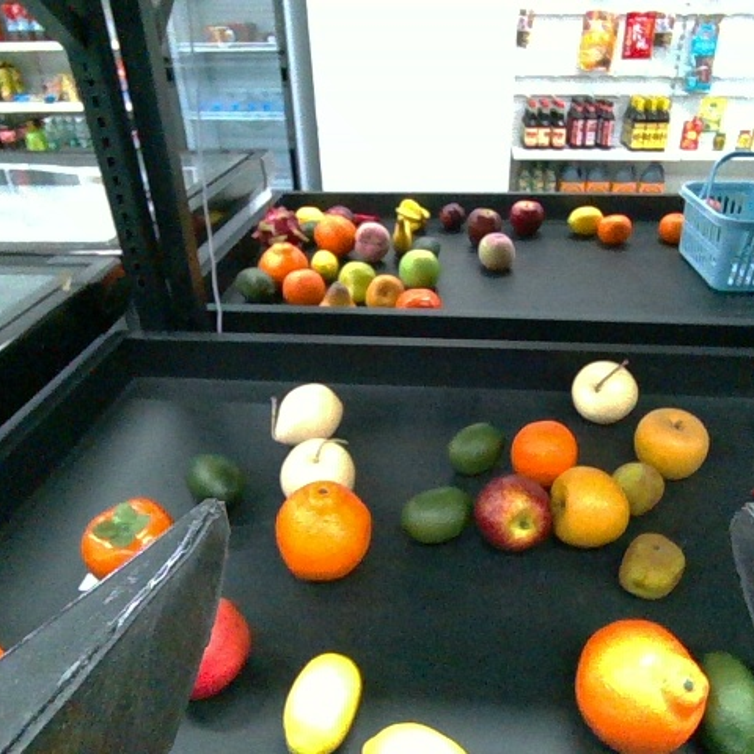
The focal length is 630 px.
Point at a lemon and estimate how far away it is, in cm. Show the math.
Pixel: (322, 702)
Edges: (285, 702), (360, 702)
Size in the image = 360 - 285 = 75 px
Physical size ≈ 6.1 cm
Distance from the camera = focal length × physical size / size in the image = 630 × 6.1 / 75 = 51.2 cm
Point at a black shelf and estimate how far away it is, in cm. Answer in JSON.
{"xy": [473, 636], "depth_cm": 59.5}
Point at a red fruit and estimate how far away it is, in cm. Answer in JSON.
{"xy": [222, 647], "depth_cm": 52.1}
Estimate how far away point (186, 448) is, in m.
0.850
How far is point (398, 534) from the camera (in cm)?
71.0
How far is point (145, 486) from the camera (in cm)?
78.2
